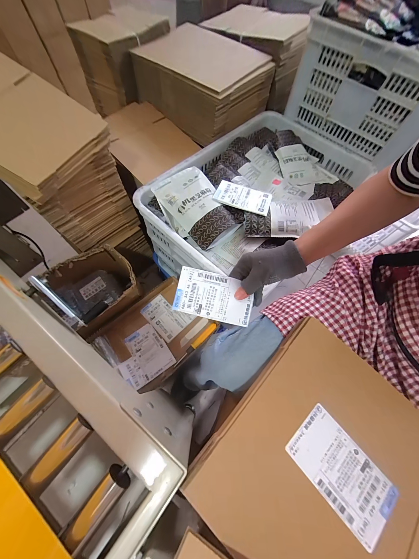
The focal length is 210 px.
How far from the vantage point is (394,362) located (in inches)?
13.98

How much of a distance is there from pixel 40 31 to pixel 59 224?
1488 millimetres

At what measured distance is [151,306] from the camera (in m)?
0.638

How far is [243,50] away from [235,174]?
502mm

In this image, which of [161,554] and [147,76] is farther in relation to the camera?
[147,76]

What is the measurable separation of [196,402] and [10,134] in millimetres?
936

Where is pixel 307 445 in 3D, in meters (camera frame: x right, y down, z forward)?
(0.126, 0.212, 0.265)

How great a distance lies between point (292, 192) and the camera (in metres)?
0.572

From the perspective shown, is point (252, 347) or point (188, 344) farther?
point (188, 344)

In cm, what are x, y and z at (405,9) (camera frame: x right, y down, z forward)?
(54.4, -74.9, 57.8)

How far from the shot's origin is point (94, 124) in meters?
0.493

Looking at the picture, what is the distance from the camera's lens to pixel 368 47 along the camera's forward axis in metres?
0.507

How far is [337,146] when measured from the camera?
666 mm

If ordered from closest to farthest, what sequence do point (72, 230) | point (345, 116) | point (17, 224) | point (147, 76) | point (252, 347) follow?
point (252, 347), point (72, 230), point (345, 116), point (147, 76), point (17, 224)

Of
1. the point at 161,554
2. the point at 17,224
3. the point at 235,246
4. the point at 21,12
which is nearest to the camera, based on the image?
the point at 161,554

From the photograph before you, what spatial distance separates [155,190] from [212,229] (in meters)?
0.187

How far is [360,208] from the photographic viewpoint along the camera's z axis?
30.4 centimetres

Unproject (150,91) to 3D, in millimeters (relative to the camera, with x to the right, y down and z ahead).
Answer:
(-199, -631, 699)

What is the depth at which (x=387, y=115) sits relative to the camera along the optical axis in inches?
21.69

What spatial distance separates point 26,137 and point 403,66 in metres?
0.917

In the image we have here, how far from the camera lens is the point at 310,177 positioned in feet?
2.017

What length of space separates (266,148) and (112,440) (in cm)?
82.6
